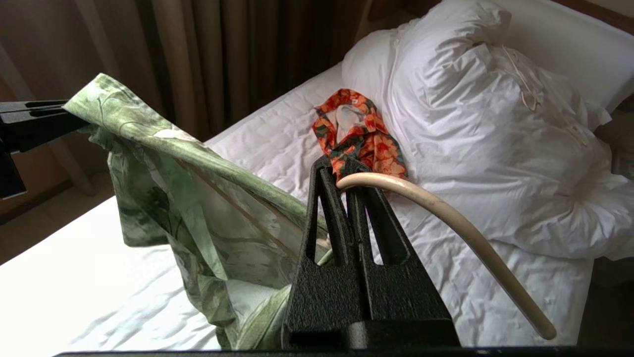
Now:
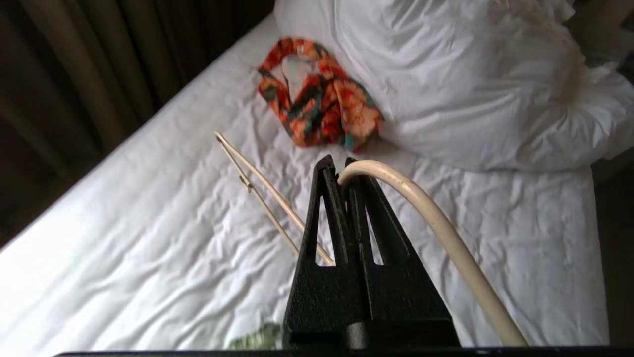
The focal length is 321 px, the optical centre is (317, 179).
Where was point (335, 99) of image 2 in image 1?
[371, 150]
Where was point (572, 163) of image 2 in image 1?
[569, 254]
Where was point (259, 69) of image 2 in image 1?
[318, 110]
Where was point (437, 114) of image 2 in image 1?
[452, 183]
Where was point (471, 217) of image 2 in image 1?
[463, 275]
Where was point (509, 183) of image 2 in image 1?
[506, 256]
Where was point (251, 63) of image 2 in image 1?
[313, 103]
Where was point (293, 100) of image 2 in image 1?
[338, 142]
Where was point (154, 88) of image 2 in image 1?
[229, 105]
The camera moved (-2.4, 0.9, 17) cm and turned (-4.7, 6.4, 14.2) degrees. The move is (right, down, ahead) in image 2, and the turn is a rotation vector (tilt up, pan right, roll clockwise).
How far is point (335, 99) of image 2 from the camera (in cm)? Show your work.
In image 1: (371, 150)
Lens distortion: small
With the camera's turn undone = (371, 150) rotated by (4.7, -6.4, -14.2) degrees = (323, 116)
Disparity in y = 116 - 99 = 17 px
Pixels from centre = 116 - 179 = -63 px
Depth = (focal length · move down - pixels from centre · move ahead) / disparity = (321 · 0.9 - (-63) · 17) / 17 = (288.9 - (-1071)) / 17 = 1359.9 / 17 = 80.0 cm
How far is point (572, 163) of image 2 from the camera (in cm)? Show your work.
In image 1: (569, 254)
Lens distortion: small
With the camera's turn undone = (569, 254) rotated by (4.7, -6.4, -14.2) degrees = (521, 168)
Disparity in x = 521 - 572 = -51 px
Pixels from centre = 521 - 317 = 204 px
Depth = (focal length · move right - pixels from centre · move ahead) / disparity = (321 · (-2.4) - 204 · 17) / (-51) = (-770.4 - 3468) / (-51) = -4238.4 / (-51) = 83.1 cm
